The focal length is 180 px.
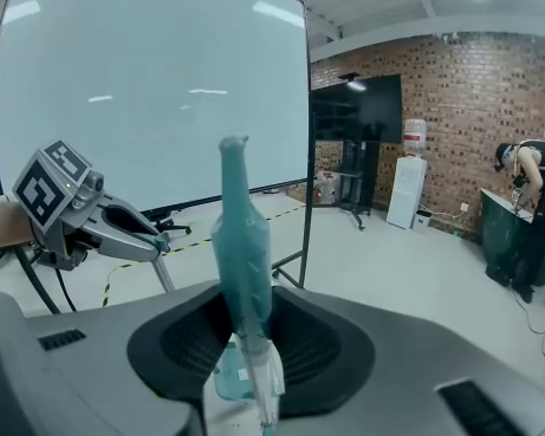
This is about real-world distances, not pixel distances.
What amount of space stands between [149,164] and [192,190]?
0.155 metres

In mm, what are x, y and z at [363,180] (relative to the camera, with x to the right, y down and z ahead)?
(1187, -466, 2154)

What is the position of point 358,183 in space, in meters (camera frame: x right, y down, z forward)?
(1.111, -0.418, 2.148)

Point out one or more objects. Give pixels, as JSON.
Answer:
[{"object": "teal-topped pole", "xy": [238, 227]}]

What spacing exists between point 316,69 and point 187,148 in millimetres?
3103

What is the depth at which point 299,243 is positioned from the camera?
68.44 inches

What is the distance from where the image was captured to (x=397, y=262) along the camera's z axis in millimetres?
1401

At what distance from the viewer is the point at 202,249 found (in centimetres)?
163.0

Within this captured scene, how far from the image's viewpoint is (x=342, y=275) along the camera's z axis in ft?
4.367

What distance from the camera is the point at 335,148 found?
8.768 ft

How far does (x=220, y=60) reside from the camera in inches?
16.07

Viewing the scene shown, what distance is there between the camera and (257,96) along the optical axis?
0.529 metres

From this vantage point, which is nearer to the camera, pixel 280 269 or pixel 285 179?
pixel 285 179

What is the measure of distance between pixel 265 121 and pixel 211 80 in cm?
23.7

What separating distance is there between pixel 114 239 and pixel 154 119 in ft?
1.319

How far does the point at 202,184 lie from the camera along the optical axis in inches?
21.47

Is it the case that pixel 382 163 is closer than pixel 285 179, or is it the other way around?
pixel 285 179
